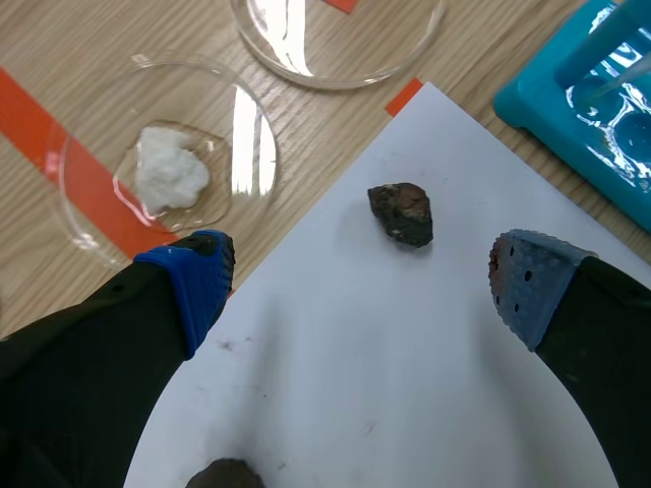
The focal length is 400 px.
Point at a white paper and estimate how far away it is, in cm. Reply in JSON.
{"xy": [407, 386], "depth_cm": 15.3}
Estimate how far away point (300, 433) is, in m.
0.152
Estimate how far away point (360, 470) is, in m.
0.150
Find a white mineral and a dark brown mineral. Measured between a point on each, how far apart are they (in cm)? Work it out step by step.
White mineral: pixel (171, 176), depth ≈ 14.9 cm
Dark brown mineral: pixel (402, 214), depth ≈ 14.0 cm
Offset across the image ≈ 8.6 cm
Depth offset = 14.9 − 14.0 = 0.9 cm
Distance = √(offset across the image² + depth offset²) = √(8.6² + 0.9²) = 8.6 cm
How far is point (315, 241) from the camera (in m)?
0.160
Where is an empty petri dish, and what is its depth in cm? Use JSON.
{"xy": [407, 52], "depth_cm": 16.7}
